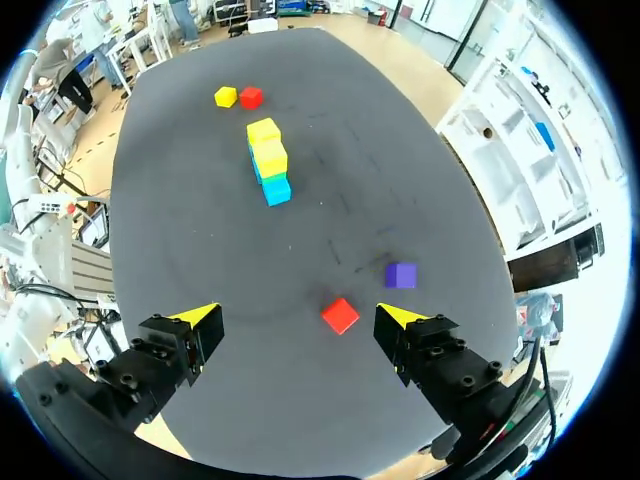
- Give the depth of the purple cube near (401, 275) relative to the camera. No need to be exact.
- approximately 0.24 m
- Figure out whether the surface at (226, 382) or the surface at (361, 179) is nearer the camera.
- the surface at (226, 382)
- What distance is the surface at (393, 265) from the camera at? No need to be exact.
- approximately 0.25 m
